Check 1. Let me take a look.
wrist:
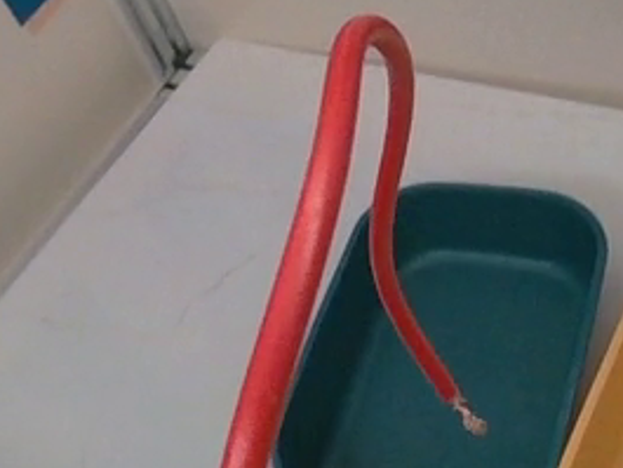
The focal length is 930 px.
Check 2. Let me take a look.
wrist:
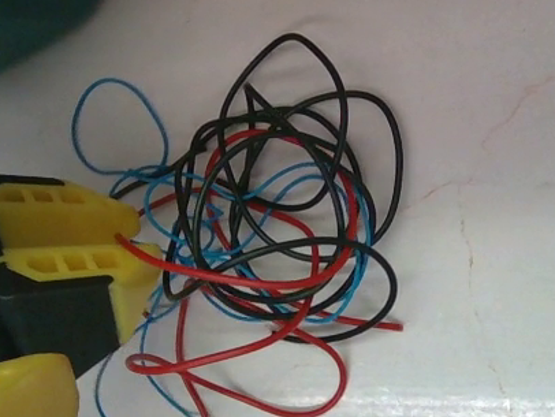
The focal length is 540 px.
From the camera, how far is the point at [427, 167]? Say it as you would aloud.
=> nine inches
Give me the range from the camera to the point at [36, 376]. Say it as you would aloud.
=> four inches
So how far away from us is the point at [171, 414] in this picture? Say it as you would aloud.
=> twelve inches
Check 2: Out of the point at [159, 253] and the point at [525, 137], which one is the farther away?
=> the point at [159, 253]
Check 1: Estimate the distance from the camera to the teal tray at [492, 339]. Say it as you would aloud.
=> twenty-five inches
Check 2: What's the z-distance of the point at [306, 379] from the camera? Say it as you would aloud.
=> eleven inches
